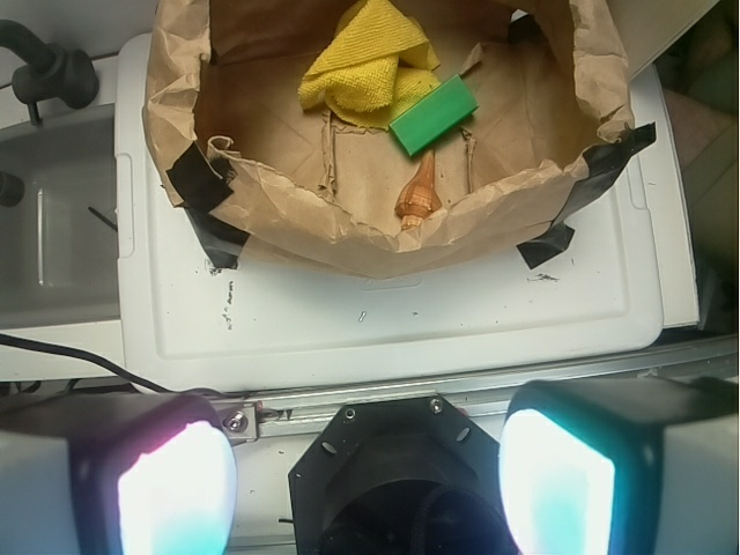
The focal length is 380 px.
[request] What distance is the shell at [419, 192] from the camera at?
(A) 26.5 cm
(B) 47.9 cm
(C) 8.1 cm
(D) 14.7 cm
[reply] (A)
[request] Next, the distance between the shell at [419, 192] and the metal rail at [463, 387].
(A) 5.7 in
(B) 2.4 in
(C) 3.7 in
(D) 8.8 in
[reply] (A)
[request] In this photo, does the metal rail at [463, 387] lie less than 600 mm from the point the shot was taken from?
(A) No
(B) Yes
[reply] (B)
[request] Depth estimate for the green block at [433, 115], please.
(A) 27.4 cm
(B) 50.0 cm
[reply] (A)
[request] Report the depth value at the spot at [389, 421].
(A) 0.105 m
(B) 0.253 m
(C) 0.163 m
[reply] (B)
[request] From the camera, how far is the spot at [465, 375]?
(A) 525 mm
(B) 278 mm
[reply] (B)
